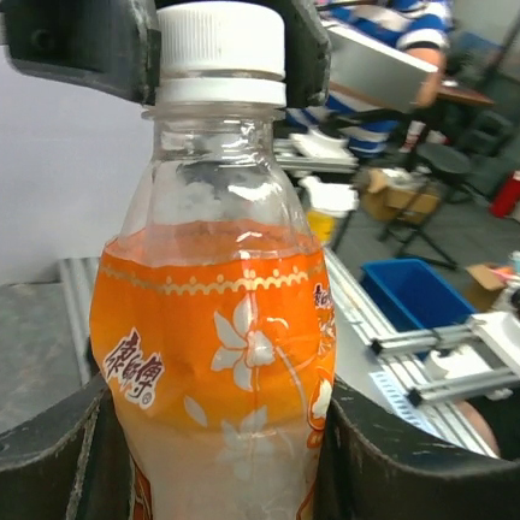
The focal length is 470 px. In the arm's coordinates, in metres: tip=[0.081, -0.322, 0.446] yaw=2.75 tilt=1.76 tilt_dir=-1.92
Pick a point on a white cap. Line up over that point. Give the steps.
White cap: pixel (231, 39)
Spot straight below the gripper: (216, 349)
Gap right in the image: about -0.015 m (measured in the arm's xy plane; from this camera angle, the point appears right of the landing spot)
Gap up in the image: about -0.006 m (measured in the arm's xy plane; from this camera angle, the point appears above the landing spot)
Image right, in the arm's axes = (cos(yaw), sin(yaw)) = (cos(2.75), sin(2.75)) = (-0.924, 0.382)
Image up, in the arm's axes = (-sin(yaw), cos(yaw)) = (-0.382, -0.924)
Move = gap right * image right + gap up * image up = -0.015 * (-0.924, 0.382) + (-0.006) * (-0.382, -0.924) = (0.016, 0.000) m
New position = tip + move = (0.081, -0.322) + (0.016, 0.000) = (0.097, -0.322) m
Length of the move = sqrt(0.016^2 + 0.000^2) = 0.016 m
Lined up already (within 0.02 m)? 0.016 < 0.02, so yes
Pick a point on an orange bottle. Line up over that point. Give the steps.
Orange bottle: pixel (212, 313)
Spot straight below the gripper: (216, 349)
Gap right in the image: about -0.010 m
Gap up in the image: about -0.034 m (measured in the arm's xy plane; from this camera angle, the point appears above the landing spot)
Image right, in the arm's axes = (cos(yaw), sin(yaw)) = (cos(2.75), sin(2.75)) = (-0.924, 0.382)
Image up, in the arm's axes = (-sin(yaw), cos(yaw)) = (-0.382, -0.924)
Move = gap right * image right + gap up * image up = -0.010 * (-0.924, 0.382) + (-0.034) * (-0.382, -0.924) = (0.022, 0.028) m
New position = tip + move = (0.081, -0.322) + (0.022, 0.028) = (0.103, -0.294) m
Length of the move = sqrt(0.022^2 + 0.028^2) = 0.036 m
Lined up already (within 0.02 m)? 0.036 >= 0.02, so no
